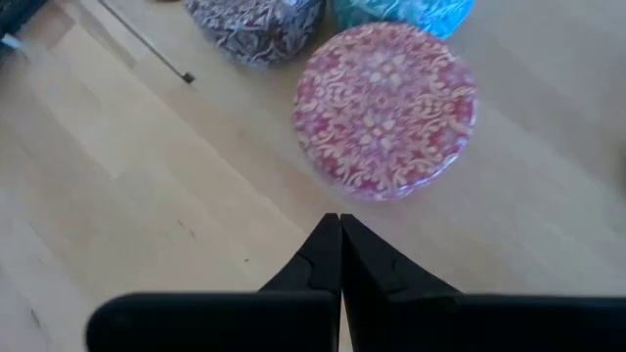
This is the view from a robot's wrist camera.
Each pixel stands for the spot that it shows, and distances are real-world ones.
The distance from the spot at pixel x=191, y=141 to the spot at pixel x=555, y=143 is twenty-nine centimetres.
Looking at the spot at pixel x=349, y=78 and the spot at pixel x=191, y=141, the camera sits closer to the spot at pixel x=349, y=78.
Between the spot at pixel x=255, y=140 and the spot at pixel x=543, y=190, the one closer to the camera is the spot at pixel x=543, y=190.
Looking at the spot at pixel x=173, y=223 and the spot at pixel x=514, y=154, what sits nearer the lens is the spot at pixel x=514, y=154.
